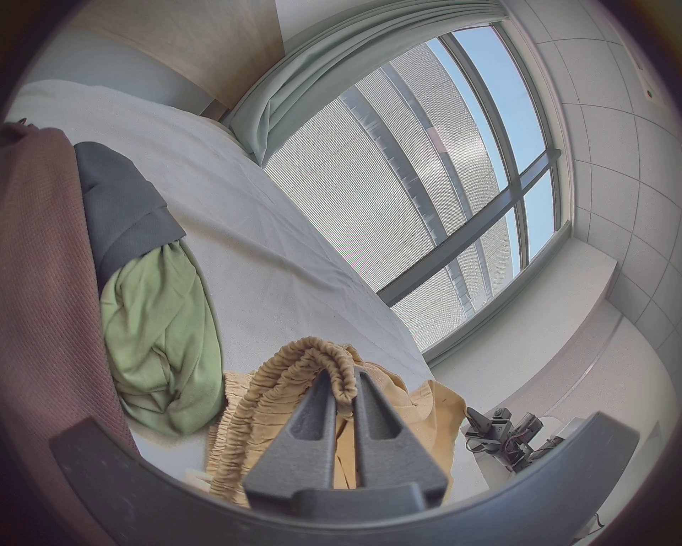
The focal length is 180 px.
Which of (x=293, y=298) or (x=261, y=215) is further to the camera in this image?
(x=261, y=215)

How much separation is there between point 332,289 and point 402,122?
1123mm

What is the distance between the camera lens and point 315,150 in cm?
90.5

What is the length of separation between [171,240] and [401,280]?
1484 mm

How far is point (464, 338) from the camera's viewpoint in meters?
1.739

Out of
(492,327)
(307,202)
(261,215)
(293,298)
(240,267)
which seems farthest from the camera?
(492,327)

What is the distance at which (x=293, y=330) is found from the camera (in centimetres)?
25.8

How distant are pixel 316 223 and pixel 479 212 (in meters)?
1.364

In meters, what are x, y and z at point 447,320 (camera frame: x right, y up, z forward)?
(1.123, -0.494, 1.735)

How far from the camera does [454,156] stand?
3.485 feet

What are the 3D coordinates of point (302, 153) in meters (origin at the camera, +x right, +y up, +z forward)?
(-0.213, 0.661, 0.899)

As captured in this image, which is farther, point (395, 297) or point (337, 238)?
point (395, 297)

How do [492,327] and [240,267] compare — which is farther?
[492,327]

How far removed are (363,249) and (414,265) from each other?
19.17 inches

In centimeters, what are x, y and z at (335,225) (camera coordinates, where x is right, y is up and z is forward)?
(-3.3, 31.1, 116.7)

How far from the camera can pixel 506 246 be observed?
1480 mm

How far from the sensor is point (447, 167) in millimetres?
1097

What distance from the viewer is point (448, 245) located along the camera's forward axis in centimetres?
135.4

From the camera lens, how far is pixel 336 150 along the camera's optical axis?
0.930 metres

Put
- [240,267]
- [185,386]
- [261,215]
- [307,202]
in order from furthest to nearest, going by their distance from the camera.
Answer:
[307,202] > [261,215] > [240,267] > [185,386]

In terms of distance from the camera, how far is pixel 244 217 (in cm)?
34.3

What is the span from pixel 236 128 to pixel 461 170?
4.851ft

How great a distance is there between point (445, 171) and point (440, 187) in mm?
124
